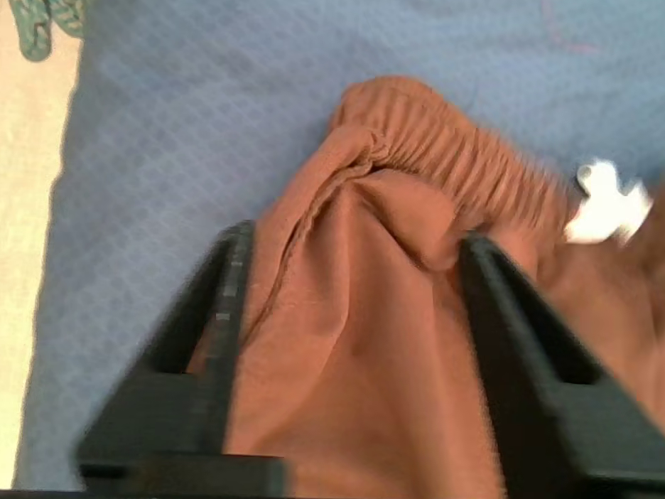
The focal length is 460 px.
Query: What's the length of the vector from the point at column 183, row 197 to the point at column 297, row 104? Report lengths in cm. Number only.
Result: 6.7
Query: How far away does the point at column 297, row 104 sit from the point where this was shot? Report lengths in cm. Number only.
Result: 21.2
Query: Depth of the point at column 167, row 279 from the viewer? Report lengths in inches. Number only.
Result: 7.4
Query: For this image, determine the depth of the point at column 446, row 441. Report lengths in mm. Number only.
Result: 175
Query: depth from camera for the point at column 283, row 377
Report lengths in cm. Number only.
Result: 16.8
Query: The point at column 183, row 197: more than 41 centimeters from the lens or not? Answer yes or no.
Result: No.
